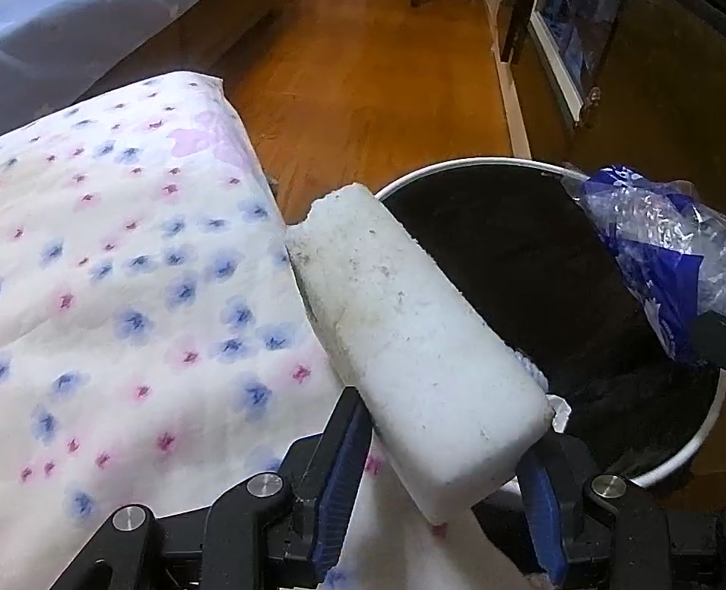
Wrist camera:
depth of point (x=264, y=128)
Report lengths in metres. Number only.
1.088

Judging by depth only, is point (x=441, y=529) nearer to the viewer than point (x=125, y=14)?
Yes.

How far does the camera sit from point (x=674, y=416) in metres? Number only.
0.193

